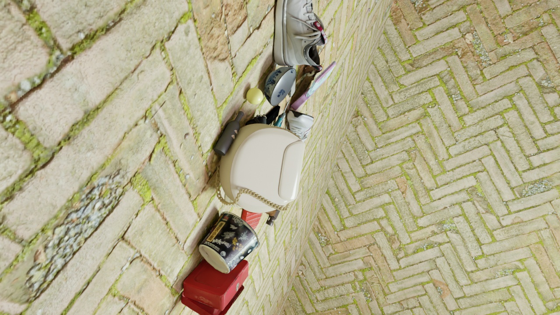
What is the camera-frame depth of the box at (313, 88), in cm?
138.5
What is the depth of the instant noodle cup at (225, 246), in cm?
105.7
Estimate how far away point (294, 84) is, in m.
1.24
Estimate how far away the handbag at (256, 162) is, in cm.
97.5
